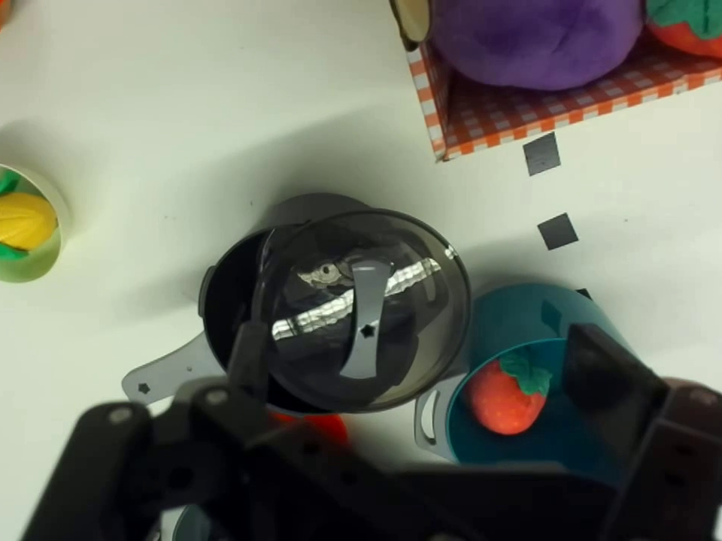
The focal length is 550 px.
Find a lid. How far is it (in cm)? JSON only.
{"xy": [405, 324], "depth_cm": 27.8}
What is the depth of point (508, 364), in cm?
33.3
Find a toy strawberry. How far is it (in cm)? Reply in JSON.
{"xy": [503, 402], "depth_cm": 33.3}
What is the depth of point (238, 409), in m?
0.11
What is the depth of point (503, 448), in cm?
33.9
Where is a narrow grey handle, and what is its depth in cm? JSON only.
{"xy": [368, 324], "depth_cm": 26.7}
